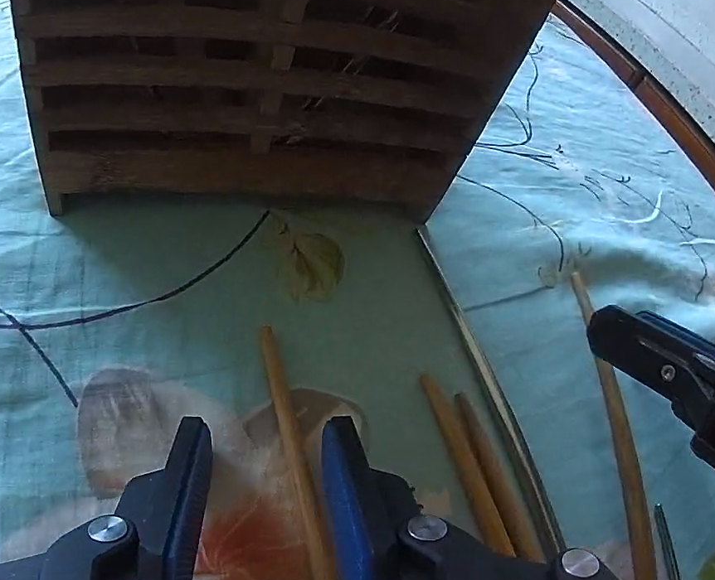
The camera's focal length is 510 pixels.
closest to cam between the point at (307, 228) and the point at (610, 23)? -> point at (307, 228)
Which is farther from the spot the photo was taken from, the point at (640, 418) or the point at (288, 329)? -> point at (640, 418)
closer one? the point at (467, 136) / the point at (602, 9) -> point at (467, 136)
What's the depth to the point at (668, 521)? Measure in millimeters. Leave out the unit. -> 156
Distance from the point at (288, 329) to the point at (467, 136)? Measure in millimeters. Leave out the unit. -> 88
